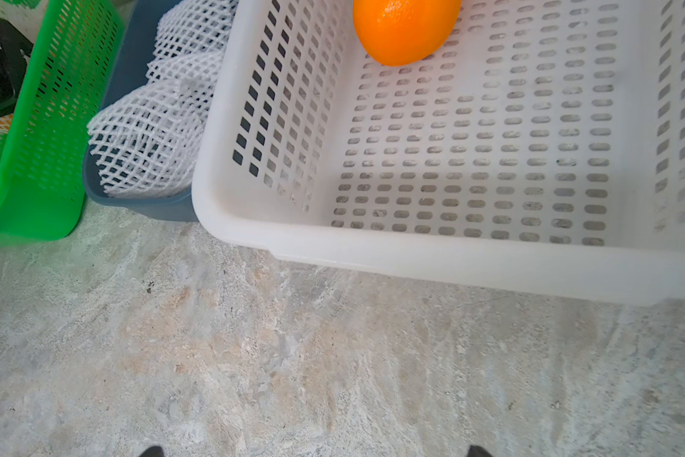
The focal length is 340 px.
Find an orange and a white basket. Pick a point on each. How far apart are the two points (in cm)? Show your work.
Orange: pixel (406, 7), depth ~ 22.8 cm
White basket: pixel (584, 156), depth ~ 21.1 cm
Offset in the image plane ~ 14.5 cm
Depth offset = 22.8 - 21.1 = 1.7 cm
Distance = sqrt(offset in the image plane**2 + depth offset**2) = sqrt(14.5**2 + 1.7**2) = 14.6 cm
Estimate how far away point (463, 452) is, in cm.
20.4
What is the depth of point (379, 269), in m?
0.146
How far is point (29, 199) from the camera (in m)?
0.347
